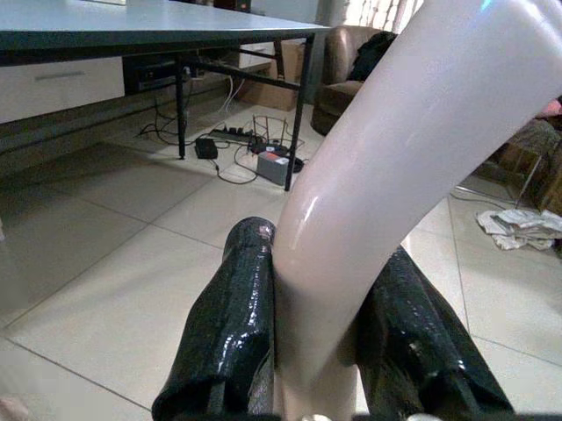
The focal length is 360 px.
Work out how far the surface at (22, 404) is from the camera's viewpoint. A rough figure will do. ~0.65 meters
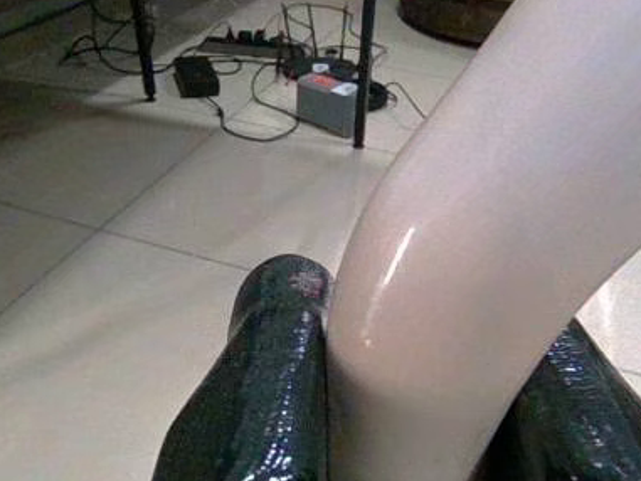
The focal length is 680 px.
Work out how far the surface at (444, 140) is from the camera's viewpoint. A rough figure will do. ~0.06 meters
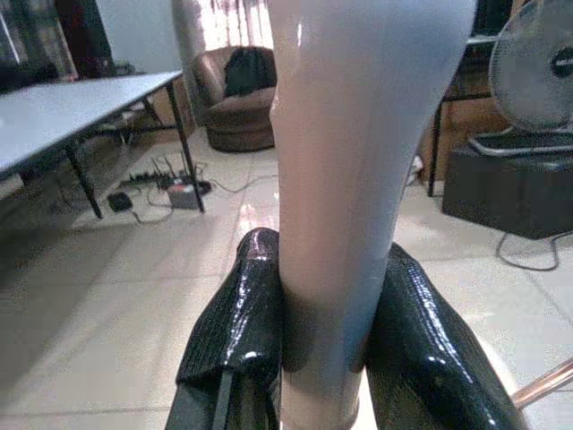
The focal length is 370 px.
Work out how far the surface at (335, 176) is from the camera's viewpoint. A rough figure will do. ~0.05 meters
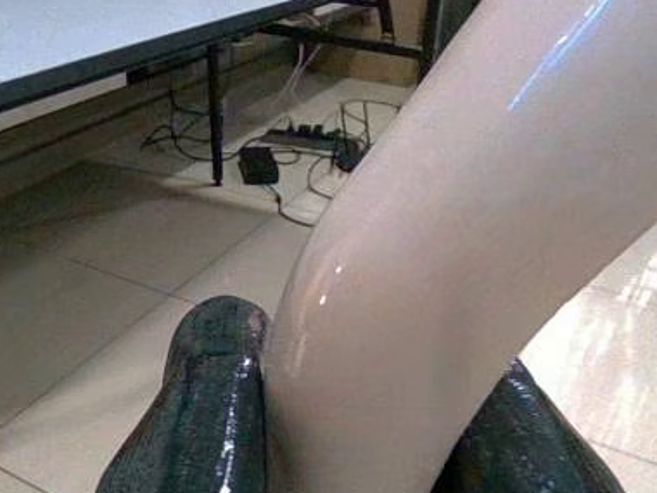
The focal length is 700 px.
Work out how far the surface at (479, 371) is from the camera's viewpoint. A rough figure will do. ~0.06 meters
